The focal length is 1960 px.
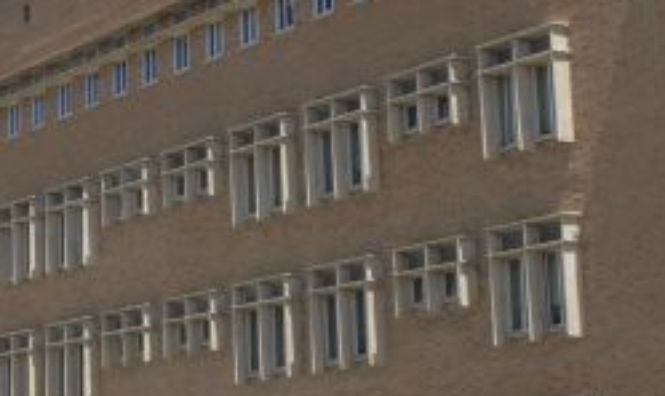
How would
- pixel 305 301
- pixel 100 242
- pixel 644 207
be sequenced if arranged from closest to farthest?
pixel 644 207 → pixel 305 301 → pixel 100 242

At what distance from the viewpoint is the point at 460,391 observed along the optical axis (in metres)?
35.3

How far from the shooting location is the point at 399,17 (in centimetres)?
3756

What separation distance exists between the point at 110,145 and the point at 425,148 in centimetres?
1216

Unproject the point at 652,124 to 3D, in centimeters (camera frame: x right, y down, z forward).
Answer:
(511, -119, 3215)

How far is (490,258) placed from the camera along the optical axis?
34845mm

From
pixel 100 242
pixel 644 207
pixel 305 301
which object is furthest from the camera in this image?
pixel 100 242

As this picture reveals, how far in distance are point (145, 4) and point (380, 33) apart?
9.07 metres

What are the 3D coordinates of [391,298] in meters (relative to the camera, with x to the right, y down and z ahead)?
(1.09, 1.87, 37.06)

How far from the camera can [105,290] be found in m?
46.2

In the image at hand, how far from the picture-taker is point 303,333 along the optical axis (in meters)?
39.4

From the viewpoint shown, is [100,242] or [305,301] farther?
[100,242]

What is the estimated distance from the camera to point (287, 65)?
40.6 meters

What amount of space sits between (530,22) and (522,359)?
5816 millimetres

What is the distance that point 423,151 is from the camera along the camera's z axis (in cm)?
3668

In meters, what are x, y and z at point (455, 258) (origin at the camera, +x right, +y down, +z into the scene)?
(2.20, 1.08, 35.83)

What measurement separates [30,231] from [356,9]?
14134 millimetres

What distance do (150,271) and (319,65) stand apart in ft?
24.9

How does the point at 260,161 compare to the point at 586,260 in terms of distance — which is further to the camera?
the point at 260,161

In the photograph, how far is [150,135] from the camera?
4504cm

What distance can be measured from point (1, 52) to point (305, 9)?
1378cm

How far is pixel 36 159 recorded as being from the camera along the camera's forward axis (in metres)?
49.7

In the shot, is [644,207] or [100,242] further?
[100,242]
